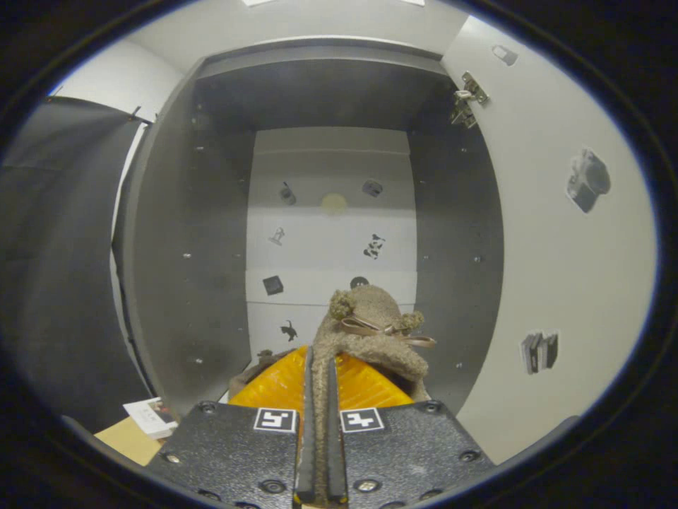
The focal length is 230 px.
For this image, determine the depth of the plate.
I can't tell, because I don't see any plate.
